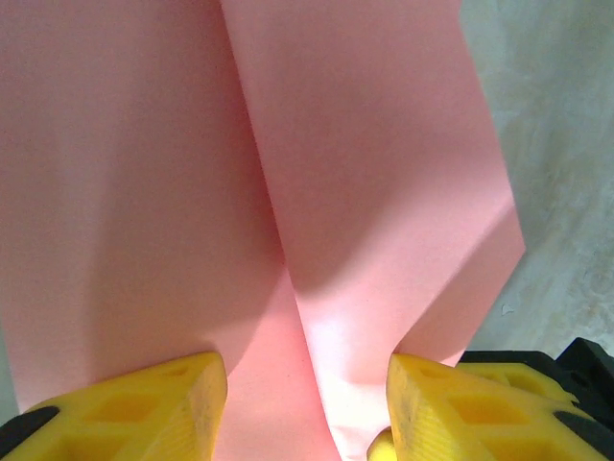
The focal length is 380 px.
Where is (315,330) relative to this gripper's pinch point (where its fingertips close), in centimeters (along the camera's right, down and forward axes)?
(0.3, -1.0, 0.1)

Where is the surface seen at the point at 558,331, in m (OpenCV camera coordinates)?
(0.182, 0.069, 0.263)

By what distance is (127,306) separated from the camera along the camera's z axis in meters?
0.074

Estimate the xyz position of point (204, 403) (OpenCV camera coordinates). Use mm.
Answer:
(-21, 37, 81)

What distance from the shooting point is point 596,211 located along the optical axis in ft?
0.761

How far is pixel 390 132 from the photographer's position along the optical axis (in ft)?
0.258

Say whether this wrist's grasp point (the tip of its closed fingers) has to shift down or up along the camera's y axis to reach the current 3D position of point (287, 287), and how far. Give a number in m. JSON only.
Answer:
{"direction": "up", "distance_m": 0.021}

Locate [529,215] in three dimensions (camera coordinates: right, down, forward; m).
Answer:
(0.106, -0.008, 0.174)

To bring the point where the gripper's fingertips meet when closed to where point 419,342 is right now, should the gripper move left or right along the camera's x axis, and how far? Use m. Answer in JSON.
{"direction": "right", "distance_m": 0.030}

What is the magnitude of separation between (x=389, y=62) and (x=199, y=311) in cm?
6.6

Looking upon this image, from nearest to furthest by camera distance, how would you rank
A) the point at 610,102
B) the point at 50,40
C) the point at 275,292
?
the point at 50,40
the point at 275,292
the point at 610,102

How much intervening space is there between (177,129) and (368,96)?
0.038 meters

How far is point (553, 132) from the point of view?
0.163 metres

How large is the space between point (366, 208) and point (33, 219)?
6.3cm

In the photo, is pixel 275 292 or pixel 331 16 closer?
pixel 331 16

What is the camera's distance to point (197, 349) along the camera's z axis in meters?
0.086

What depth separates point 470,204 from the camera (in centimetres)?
8.8

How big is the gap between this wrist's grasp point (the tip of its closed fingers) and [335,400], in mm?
22

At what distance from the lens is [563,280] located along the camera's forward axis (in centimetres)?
23.6

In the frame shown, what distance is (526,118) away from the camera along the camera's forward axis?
0.478ft

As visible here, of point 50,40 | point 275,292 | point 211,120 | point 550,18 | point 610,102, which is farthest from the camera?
point 610,102

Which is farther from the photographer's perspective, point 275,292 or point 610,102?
point 610,102

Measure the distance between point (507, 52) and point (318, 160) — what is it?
0.091 metres

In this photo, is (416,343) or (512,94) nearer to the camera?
(416,343)

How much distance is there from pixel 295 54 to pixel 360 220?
0.037m

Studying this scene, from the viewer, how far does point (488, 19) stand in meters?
0.114
